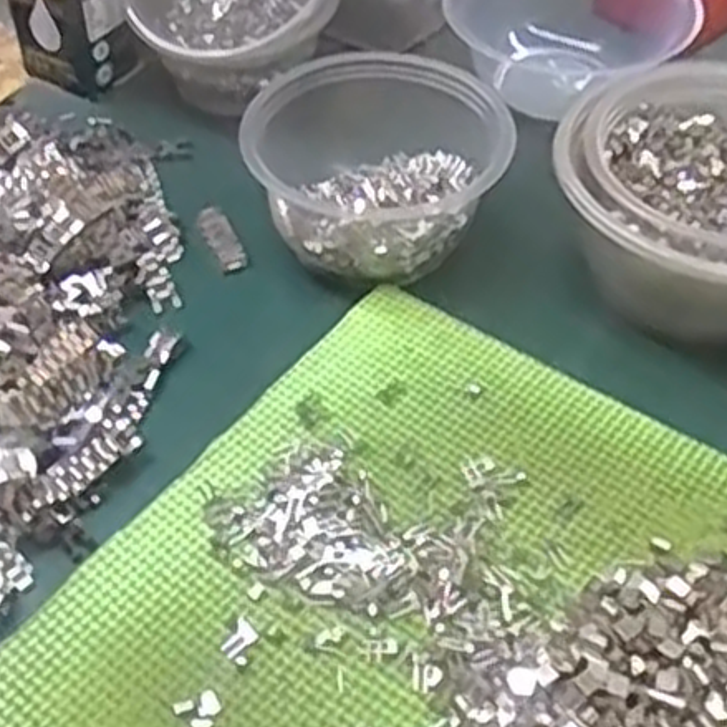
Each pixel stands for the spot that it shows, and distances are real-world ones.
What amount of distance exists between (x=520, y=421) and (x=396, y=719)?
134 mm

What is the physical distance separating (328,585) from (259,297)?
6.74 inches

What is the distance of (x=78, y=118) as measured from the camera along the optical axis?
589 millimetres

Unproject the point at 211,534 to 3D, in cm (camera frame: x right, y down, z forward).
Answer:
(-5.6, 6.2, 40.7)

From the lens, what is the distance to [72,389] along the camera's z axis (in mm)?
428

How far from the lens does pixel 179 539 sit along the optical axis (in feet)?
1.330

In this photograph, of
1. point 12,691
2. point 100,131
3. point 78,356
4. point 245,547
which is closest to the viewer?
point 12,691

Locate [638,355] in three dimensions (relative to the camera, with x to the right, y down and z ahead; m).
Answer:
(0.115, -0.004, 0.494)

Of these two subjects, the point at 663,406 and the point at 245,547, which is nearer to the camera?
the point at 245,547

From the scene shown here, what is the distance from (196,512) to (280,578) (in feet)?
0.138

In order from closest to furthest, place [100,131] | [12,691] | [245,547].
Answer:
1. [12,691]
2. [245,547]
3. [100,131]

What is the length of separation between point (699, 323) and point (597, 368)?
44mm

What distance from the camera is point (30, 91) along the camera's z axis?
24.18 inches

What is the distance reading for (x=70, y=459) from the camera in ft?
1.386

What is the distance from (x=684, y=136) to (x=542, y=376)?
0.415 ft

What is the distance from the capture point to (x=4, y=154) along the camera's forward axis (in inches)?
20.97

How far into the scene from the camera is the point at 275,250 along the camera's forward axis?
0.534 metres

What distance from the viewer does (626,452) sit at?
1.450 feet

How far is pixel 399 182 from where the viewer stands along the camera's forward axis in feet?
1.652

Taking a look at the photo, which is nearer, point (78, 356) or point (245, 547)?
point (245, 547)

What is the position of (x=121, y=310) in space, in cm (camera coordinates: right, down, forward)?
(-10.7, -2.4, 48.8)

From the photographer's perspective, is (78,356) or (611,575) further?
(78,356)

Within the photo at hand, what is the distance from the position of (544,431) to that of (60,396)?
18.8cm
